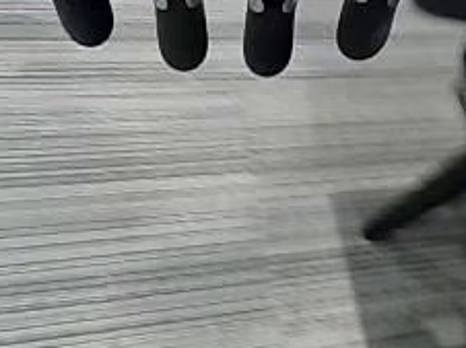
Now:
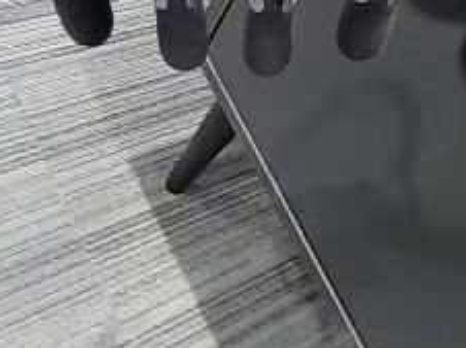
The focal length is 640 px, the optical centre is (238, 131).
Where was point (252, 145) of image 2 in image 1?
out of view
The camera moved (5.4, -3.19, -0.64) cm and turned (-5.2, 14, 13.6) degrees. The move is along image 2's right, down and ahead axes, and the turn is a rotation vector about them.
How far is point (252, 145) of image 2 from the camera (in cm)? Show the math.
Same point in image 1: out of view, so can't triangulate
Depth ≈ 59.2 cm
